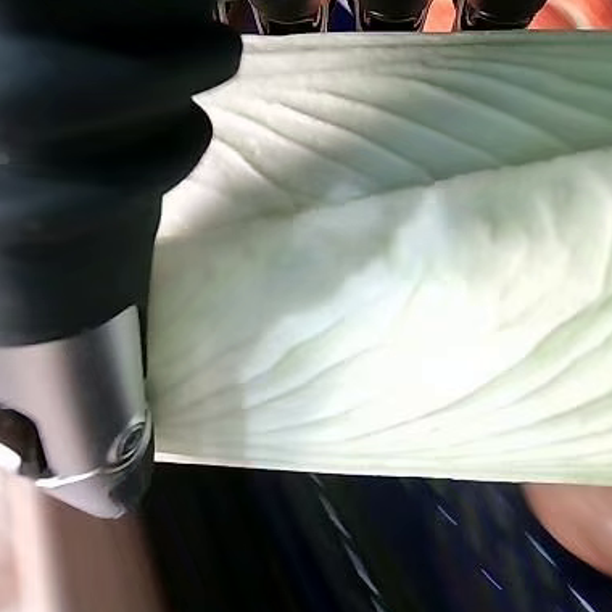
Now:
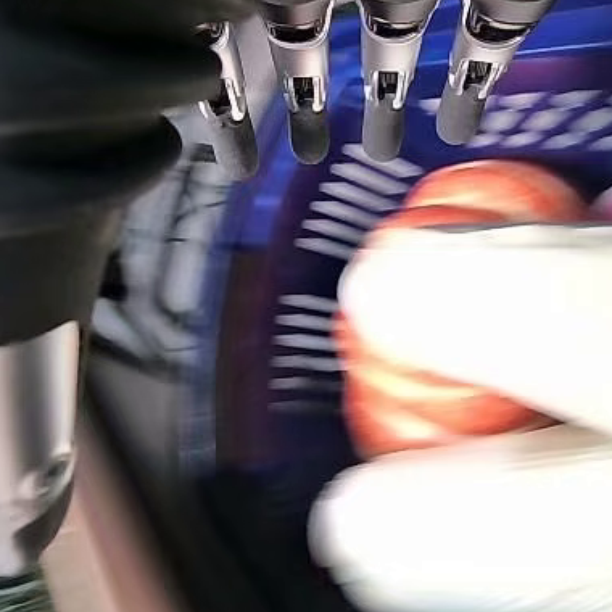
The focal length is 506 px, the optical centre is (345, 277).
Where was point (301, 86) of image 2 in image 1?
moved
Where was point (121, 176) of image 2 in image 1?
on the gripper
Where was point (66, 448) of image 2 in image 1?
on the gripper
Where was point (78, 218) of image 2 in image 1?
on the gripper
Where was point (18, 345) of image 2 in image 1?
on the gripper
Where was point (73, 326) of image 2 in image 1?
on the gripper
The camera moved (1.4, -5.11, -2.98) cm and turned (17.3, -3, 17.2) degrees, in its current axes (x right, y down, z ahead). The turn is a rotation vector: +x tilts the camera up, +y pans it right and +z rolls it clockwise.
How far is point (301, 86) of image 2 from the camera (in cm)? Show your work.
Match in image 1: it moved, so can't triangulate
Depth by eye ≈ 14.5 cm
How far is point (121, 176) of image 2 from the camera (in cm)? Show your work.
Match in image 1: it moves with the camera, so can't triangulate
Depth by eye ≈ 5.6 cm
